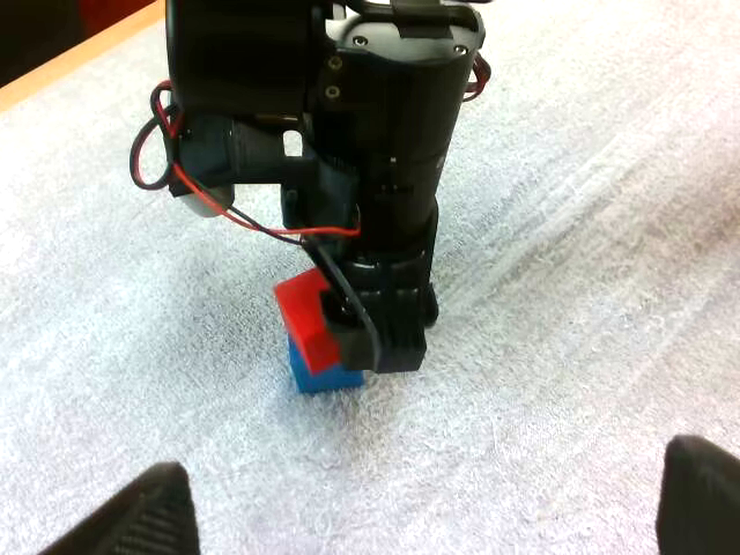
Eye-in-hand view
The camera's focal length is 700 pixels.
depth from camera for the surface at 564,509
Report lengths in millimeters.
387 millimeters
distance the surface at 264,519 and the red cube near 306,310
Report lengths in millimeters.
123 millimeters
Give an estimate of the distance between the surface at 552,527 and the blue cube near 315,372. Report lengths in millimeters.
153 millimeters
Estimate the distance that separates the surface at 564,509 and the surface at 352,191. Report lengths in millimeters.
221 millimeters
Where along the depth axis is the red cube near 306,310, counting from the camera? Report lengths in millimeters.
374 millimeters
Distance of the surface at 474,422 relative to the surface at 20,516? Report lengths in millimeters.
269 millimeters
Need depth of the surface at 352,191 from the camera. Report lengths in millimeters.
283 millimeters
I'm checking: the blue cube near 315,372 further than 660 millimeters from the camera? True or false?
false
